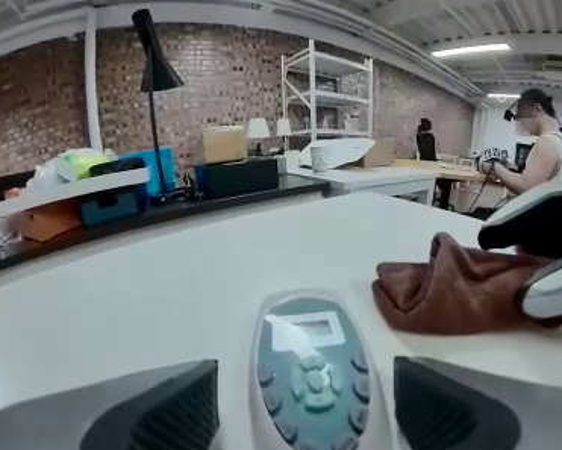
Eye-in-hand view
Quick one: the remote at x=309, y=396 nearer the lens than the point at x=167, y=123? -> yep
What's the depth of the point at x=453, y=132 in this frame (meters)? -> approx. 4.641 meters
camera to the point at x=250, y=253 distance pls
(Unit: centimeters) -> approx. 25.0 centimeters
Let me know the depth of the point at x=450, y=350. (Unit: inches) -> approx. 4.0 inches
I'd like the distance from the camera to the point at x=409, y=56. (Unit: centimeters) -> approx. 321.9 centimeters
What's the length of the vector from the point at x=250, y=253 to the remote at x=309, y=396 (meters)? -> approx. 0.191 meters
